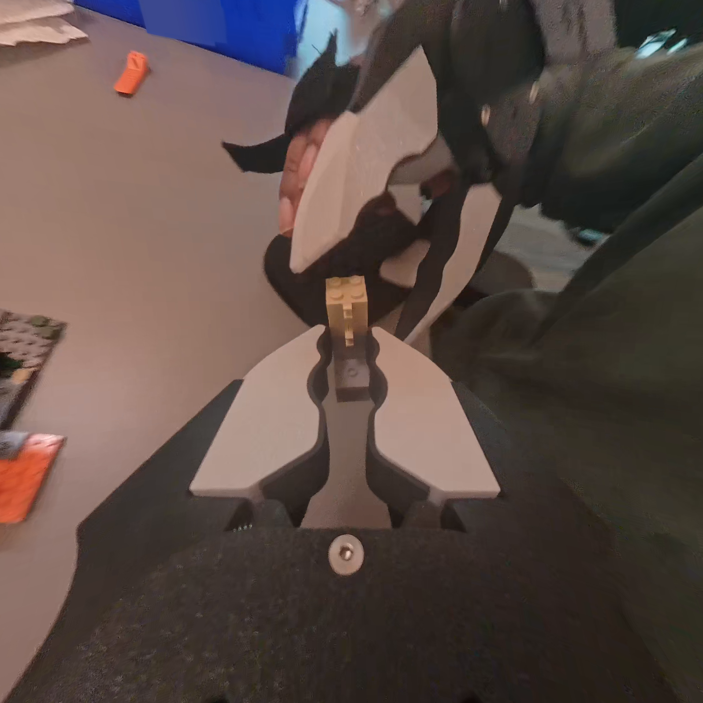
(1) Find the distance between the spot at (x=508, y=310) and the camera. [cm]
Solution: 34.4 cm
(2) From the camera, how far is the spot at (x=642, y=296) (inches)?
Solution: 8.4 in
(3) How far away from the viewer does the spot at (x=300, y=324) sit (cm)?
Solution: 27.1 cm
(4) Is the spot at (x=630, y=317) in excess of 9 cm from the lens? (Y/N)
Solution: Y
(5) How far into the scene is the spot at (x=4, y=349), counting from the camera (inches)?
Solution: 7.9 in
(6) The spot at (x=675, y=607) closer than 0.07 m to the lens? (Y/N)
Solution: N
